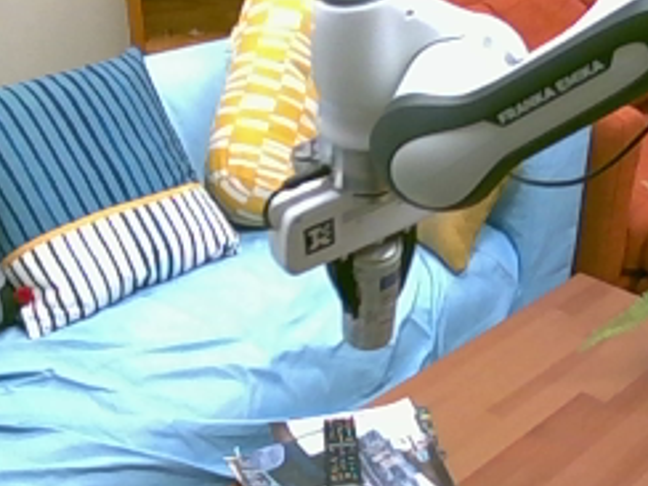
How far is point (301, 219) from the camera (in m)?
0.936
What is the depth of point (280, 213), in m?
0.938
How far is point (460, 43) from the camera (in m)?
0.824
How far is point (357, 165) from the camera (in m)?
0.913
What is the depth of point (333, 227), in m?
0.965
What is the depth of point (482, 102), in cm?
74.6
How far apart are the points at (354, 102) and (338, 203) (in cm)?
11.0
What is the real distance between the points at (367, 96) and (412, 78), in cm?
6.1
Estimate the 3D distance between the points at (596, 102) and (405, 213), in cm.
31.0
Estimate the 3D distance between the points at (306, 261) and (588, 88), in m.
0.344
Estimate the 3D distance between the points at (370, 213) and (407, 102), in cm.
21.0
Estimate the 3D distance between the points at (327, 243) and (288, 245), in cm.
4.1
